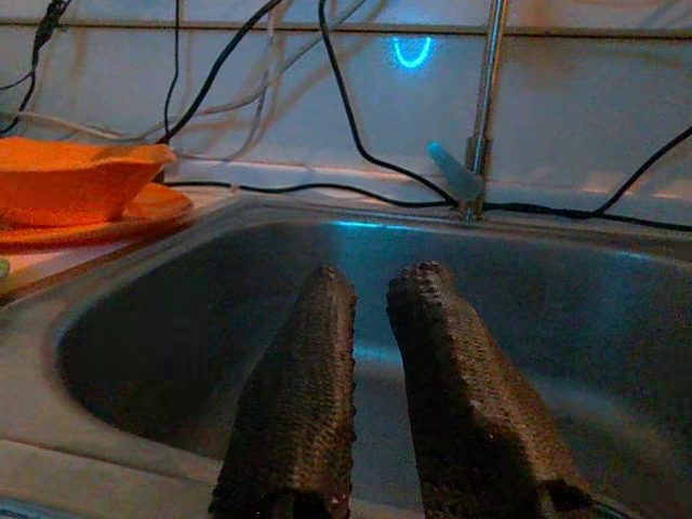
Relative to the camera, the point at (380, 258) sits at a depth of 16.1 in.
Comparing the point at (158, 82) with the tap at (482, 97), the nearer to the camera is the tap at (482, 97).
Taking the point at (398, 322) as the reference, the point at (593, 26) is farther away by 12.7 in.
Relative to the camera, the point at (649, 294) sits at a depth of 13.7 in.
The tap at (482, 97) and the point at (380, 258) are 7.7 in apart.
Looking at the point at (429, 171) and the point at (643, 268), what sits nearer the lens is the point at (643, 268).
